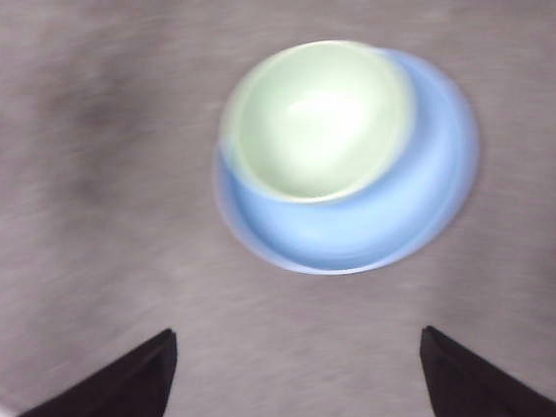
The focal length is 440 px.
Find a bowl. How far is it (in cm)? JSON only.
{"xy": [316, 119], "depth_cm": 40.3}
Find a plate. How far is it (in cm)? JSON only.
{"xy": [388, 222], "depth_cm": 35.9}
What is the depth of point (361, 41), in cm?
42.3
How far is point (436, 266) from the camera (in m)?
0.344
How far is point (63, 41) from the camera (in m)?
0.482
